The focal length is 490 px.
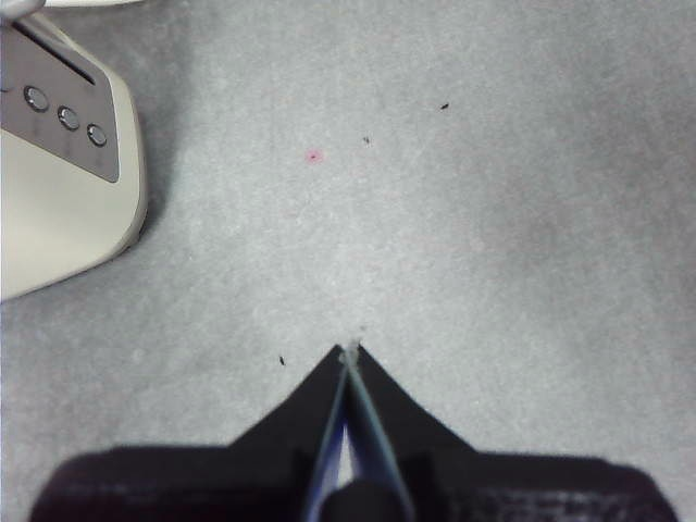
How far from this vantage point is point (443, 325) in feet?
0.902

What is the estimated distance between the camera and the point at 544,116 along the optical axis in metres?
0.285

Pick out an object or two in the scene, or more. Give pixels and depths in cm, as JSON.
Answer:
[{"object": "toaster", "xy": [60, 163], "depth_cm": 26.1}]

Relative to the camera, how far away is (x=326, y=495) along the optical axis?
83 millimetres

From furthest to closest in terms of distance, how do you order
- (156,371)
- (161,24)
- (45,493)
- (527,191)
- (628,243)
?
(161,24) > (156,371) > (527,191) > (628,243) > (45,493)

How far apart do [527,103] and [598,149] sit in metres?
0.048

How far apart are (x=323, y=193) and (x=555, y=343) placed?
16.2 centimetres

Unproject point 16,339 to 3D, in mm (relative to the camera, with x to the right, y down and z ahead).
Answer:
(-245, 58, 354)

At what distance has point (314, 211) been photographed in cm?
31.3

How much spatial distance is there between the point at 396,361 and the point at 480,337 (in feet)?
0.159

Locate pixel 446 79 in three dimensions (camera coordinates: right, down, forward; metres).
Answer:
(0.056, -0.112, 0.308)

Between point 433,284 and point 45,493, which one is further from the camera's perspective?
point 433,284

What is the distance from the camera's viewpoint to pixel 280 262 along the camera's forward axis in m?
0.311

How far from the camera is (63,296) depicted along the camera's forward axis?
0.351 m

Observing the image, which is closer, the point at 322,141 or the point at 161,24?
the point at 322,141

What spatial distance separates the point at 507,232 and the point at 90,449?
0.966 feet

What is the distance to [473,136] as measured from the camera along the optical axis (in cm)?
29.5

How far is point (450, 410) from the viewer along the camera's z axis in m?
0.264
